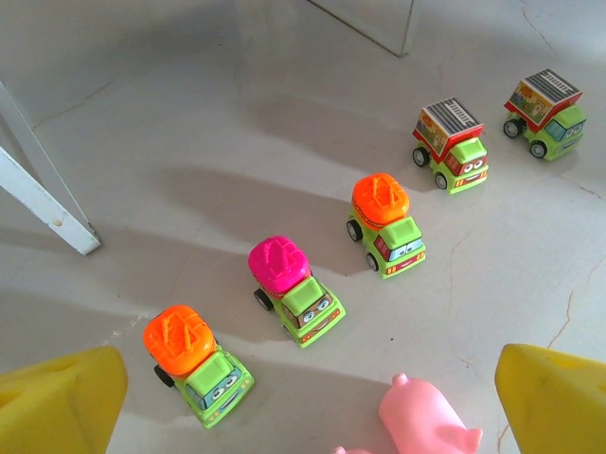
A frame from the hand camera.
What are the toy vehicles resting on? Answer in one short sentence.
They are on a grey floor with thin cracks.
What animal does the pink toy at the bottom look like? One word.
Pig
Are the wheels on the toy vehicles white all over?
No, they have black tyres.
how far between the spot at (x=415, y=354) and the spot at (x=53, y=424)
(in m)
0.160 metres
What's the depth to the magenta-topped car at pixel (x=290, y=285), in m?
0.176 metres
